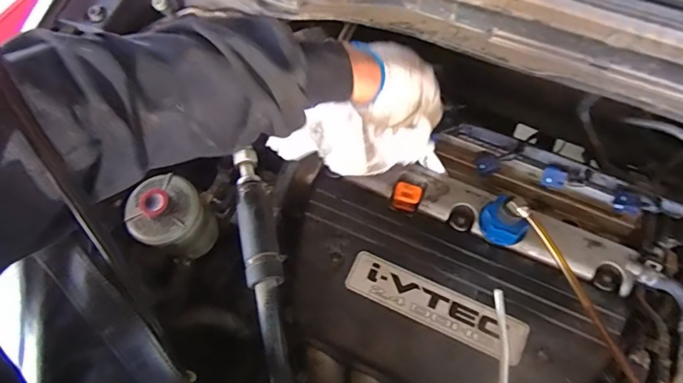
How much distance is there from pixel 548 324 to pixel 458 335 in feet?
0.357

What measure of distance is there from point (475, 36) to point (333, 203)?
0.282m

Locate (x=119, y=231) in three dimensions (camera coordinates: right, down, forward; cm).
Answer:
(-28.9, 5.1, 60.3)

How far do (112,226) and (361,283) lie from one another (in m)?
0.326

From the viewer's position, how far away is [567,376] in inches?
20.72

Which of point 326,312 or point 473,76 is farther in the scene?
point 473,76

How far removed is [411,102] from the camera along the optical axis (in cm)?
49.4

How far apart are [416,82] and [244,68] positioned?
0.635 feet

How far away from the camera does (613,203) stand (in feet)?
2.042

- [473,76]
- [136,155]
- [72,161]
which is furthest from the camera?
[473,76]

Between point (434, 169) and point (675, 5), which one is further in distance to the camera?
point (434, 169)

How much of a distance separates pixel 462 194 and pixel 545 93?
0.575m

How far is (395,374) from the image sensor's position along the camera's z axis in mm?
571

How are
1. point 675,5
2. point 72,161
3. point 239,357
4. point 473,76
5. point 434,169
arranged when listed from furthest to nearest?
point 473,76, point 239,357, point 434,169, point 675,5, point 72,161

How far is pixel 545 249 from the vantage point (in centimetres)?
59.3

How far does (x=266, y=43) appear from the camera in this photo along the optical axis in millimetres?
401

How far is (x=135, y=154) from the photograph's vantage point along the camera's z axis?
37.9 centimetres

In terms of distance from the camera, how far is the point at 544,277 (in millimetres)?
572

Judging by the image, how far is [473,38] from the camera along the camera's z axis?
582 millimetres

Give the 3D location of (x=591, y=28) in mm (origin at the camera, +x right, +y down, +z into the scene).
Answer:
(273, -179, 506)

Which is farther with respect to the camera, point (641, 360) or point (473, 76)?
point (473, 76)

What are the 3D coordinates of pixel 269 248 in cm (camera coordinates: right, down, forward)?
(-8.2, 6.5, 52.9)

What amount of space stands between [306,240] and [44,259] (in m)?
0.297
